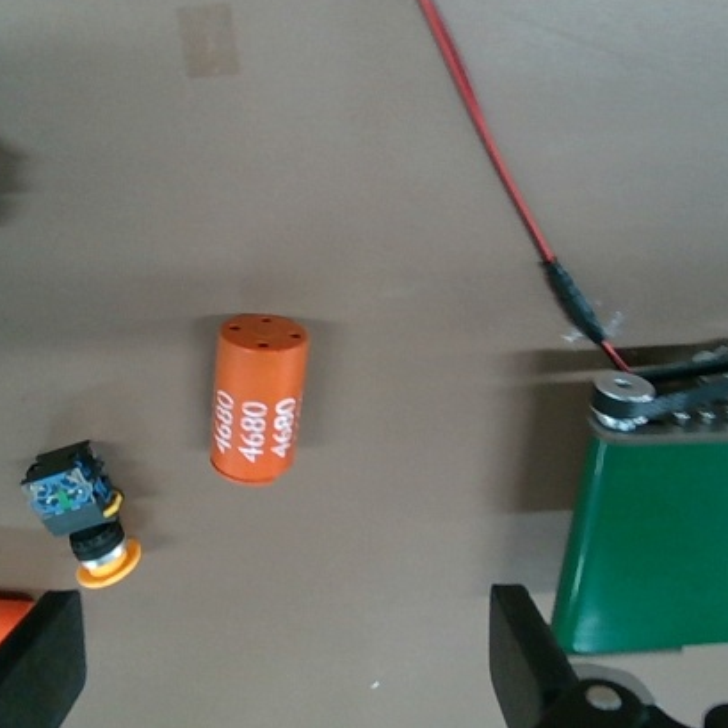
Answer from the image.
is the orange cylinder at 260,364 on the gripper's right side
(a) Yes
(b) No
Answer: (b)
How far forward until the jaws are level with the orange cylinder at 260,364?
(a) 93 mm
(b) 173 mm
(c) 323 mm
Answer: (b)
